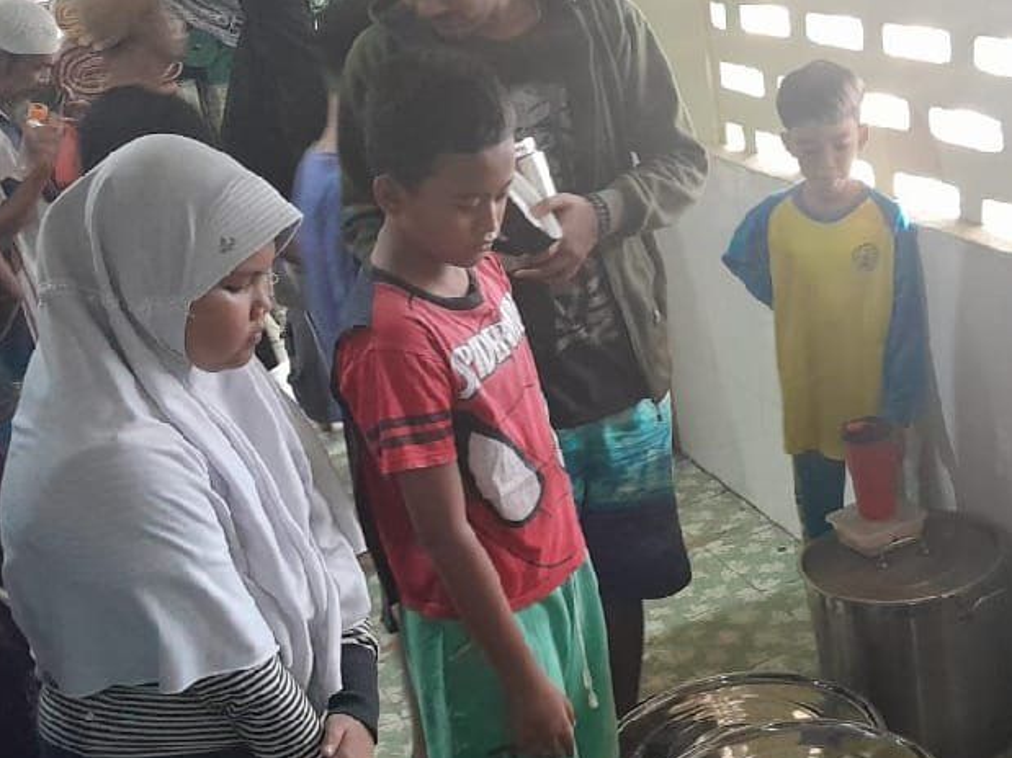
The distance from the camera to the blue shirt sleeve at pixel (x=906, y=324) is 2.9 m.
